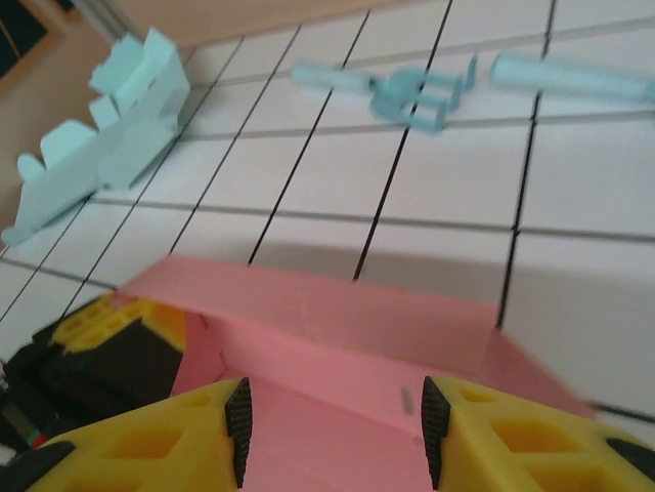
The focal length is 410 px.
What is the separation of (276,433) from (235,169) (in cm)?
26.7

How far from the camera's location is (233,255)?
35.4 centimetres

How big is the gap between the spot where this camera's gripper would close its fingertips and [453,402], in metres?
0.029

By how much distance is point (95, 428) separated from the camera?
0.221 ft

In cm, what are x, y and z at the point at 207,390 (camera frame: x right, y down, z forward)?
(-2.5, 2.9, 8.3)

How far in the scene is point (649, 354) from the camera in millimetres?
201

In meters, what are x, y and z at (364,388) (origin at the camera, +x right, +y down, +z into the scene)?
(0.021, 0.079, 0.230)

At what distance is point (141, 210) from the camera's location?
1.470 ft

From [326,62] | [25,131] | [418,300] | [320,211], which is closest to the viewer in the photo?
[418,300]

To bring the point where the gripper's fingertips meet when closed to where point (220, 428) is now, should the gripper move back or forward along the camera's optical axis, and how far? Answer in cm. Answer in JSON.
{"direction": "back", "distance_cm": 2.1}

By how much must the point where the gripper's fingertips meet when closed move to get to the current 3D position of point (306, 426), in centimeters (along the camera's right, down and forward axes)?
(-1.5, 7.5, 15.7)

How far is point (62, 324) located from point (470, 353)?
0.210 metres

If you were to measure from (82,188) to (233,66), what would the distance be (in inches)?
10.03

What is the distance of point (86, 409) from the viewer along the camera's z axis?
0.193 metres

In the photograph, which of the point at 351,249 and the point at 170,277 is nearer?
the point at 170,277

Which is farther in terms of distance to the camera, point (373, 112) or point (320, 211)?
point (373, 112)

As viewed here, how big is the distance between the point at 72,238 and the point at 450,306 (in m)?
0.474

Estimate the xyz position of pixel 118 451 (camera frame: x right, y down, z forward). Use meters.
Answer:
(-0.034, 0.032, 0.064)

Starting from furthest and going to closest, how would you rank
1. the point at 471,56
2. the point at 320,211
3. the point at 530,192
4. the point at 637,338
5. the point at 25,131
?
the point at 25,131, the point at 471,56, the point at 320,211, the point at 530,192, the point at 637,338

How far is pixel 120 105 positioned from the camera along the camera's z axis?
606mm

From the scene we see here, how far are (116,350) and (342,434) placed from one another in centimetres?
13.5

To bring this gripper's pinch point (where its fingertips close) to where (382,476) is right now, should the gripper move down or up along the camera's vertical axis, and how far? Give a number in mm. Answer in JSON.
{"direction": "down", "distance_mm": 88}

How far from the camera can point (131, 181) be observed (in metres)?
0.472

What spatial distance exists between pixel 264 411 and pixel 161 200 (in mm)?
279

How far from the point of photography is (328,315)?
170 mm

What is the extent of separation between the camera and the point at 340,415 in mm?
246

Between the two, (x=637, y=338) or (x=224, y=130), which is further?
(x=224, y=130)
